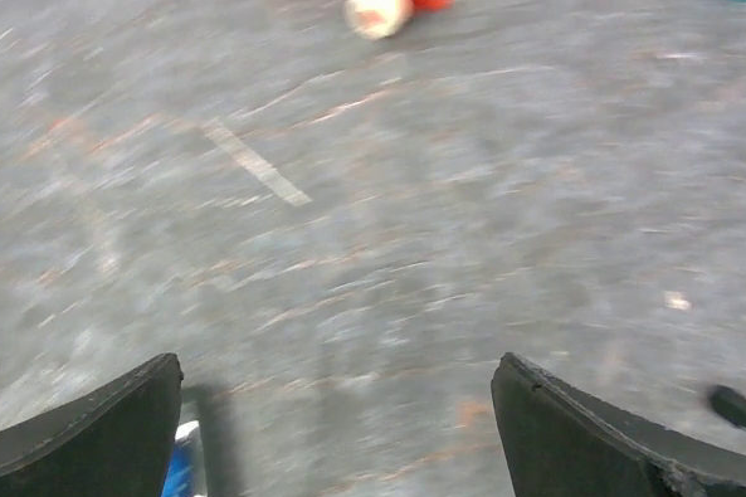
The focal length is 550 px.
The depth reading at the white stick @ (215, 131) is 0.288 m.
